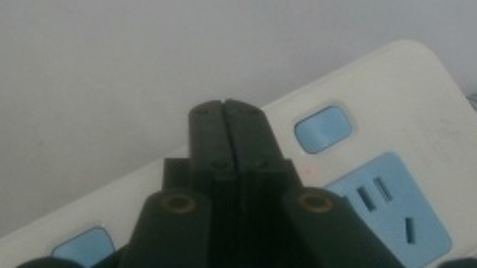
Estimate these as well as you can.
Jaw opening for the blue switch near [324, 130], in millimetres? Number only.
Answer: 11
